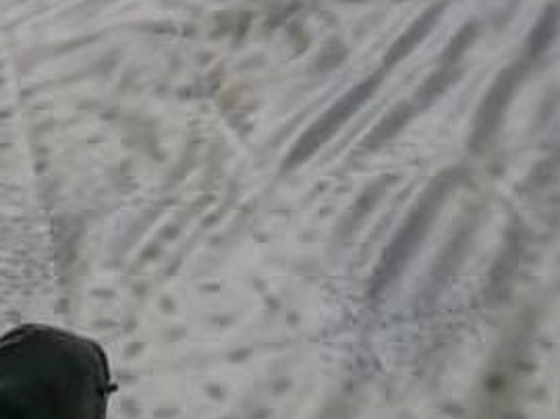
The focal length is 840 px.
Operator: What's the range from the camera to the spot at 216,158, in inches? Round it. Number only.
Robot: 16
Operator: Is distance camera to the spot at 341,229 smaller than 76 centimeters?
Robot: yes
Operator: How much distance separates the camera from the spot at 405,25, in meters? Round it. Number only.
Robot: 0.54
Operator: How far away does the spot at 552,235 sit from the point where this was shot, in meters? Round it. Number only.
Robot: 0.36
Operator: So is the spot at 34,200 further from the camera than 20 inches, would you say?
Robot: no
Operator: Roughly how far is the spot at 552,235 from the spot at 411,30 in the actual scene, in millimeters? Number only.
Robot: 219
